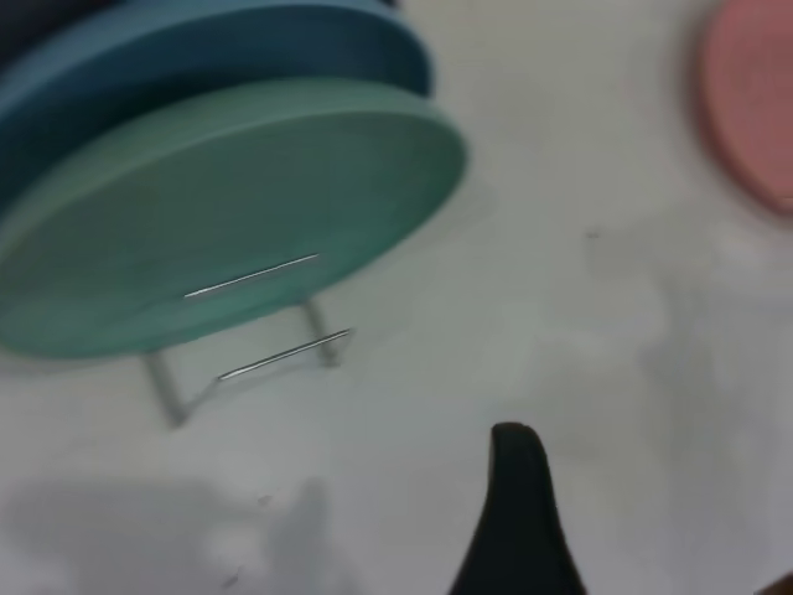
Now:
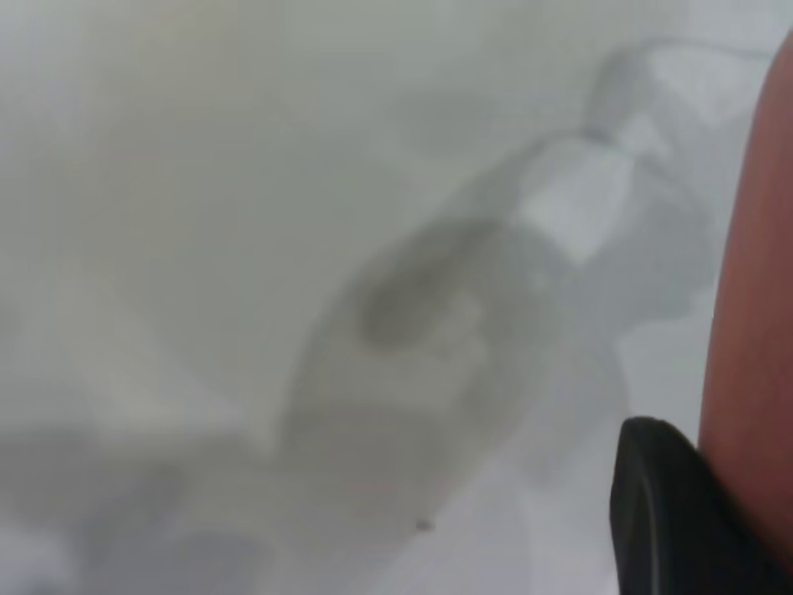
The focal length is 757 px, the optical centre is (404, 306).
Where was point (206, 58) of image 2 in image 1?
out of view
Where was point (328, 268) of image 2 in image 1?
[574, 71]
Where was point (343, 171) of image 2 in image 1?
[601, 21]
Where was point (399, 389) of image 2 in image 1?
[594, 158]
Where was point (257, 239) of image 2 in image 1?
[538, 38]
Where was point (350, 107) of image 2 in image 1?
out of view
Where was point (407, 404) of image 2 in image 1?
[596, 168]
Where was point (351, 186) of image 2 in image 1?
[602, 31]
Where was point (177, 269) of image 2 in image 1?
[490, 35]
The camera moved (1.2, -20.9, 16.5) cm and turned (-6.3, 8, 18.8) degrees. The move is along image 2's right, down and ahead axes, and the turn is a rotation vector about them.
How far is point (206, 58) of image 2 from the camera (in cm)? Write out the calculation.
In image 1: out of view, so can't triangulate
Depth ≈ 32.2 cm
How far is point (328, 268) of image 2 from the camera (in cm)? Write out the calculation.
In image 1: (574, 71)
Lens distortion: small
Without the rotation = (574, 71) rotated by (6.3, -8, -18.8) degrees = (372, -45)
Parallax in y = -45 - 268 = -313 px
Pixels from centre = -45 - 306 = -351 px
Depth = (focal length * move down - pixels from centre * move ahead) / parallax = (757 * (-20.9) - (-351) * 16.5) / (-313) = (-15821.3 - (-5791.5)) / (-313) = -10029.8 / (-313) = 32.0 cm
